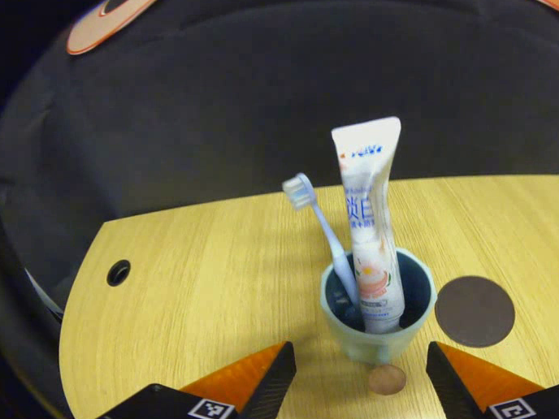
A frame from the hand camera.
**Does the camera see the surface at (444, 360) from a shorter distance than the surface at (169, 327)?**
yes

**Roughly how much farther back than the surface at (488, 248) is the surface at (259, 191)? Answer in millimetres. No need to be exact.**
184 millimetres

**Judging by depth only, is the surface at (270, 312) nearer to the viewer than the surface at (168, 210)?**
yes

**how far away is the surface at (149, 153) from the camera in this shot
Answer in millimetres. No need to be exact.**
377 millimetres

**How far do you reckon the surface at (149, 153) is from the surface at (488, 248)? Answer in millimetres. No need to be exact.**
526 millimetres

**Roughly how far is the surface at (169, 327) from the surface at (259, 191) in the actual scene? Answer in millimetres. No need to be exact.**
277 millimetres

